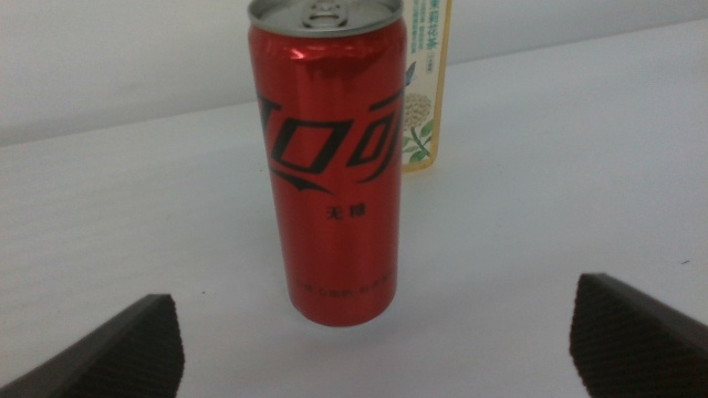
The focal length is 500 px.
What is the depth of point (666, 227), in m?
0.308
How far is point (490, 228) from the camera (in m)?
0.314
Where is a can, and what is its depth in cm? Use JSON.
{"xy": [329, 166], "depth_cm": 19.1}
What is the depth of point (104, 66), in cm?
44.4
